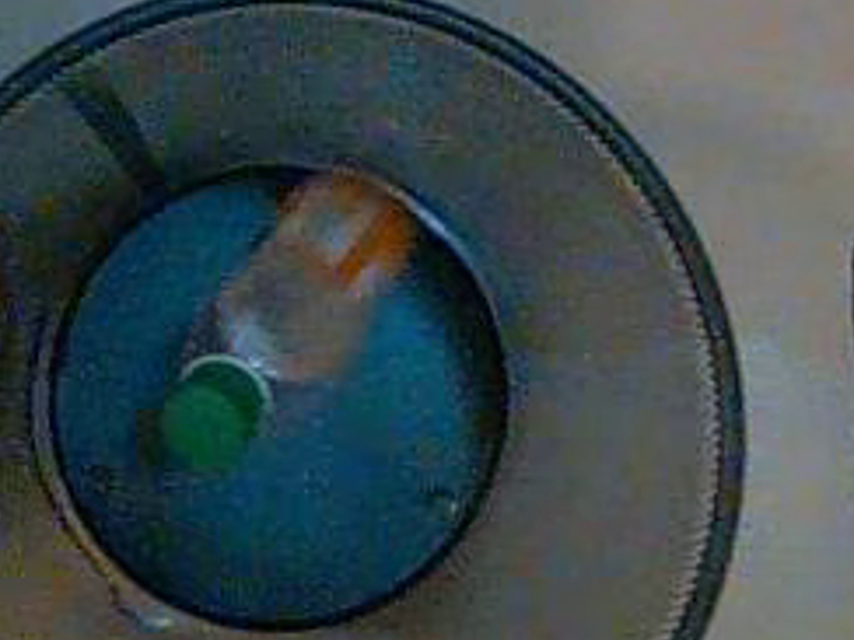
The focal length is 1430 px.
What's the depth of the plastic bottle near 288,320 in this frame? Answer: 62.7 cm
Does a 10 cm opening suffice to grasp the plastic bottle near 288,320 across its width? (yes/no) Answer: yes
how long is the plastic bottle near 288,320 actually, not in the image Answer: 15.0 cm
